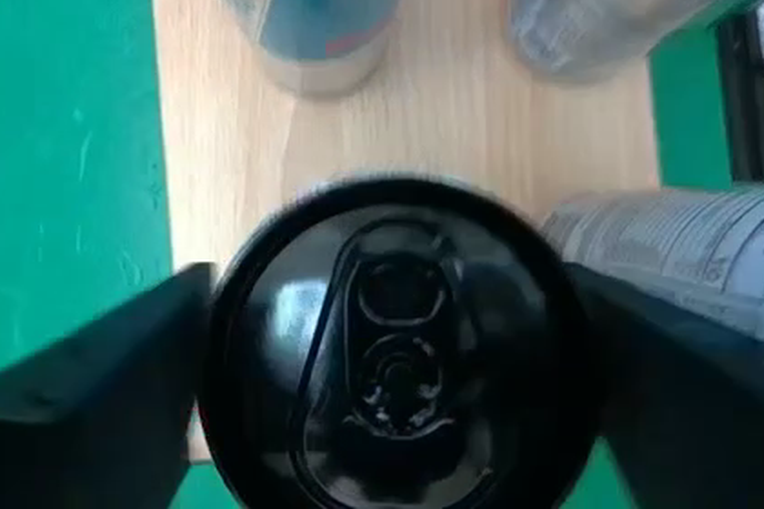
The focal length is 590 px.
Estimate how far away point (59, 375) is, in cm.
6.5
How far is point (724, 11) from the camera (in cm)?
14.0
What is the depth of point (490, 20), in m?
0.24
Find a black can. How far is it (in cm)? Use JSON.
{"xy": [401, 384], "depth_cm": 8.2}
